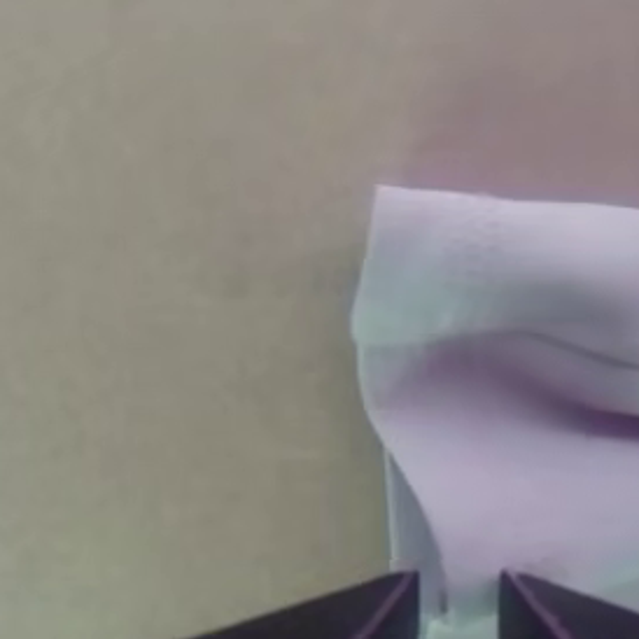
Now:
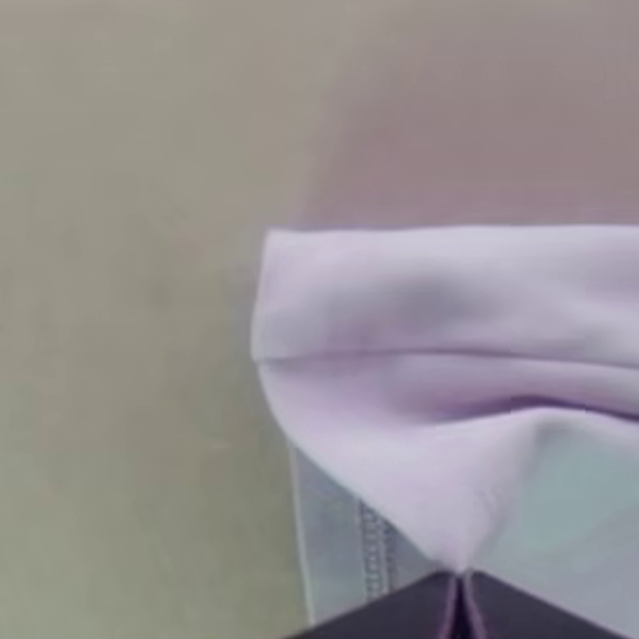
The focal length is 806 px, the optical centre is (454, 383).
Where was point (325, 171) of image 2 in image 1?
[428, 144]
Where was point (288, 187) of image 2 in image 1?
[384, 161]
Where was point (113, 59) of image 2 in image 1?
[181, 9]
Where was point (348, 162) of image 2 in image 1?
[454, 135]
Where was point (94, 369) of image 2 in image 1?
[154, 363]
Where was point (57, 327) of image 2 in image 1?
[110, 313]
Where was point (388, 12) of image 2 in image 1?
out of view
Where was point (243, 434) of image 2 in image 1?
[327, 441]
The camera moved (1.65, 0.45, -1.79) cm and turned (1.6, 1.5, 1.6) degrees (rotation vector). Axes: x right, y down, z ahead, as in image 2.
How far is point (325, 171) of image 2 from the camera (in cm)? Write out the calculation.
In image 1: (428, 144)
Lens distortion: too large to triangulate
Depth by eye ≈ 15.6 cm
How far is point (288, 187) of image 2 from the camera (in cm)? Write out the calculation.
In image 1: (384, 161)
Lens distortion: too large to triangulate
Depth by eye ≈ 15.6 cm
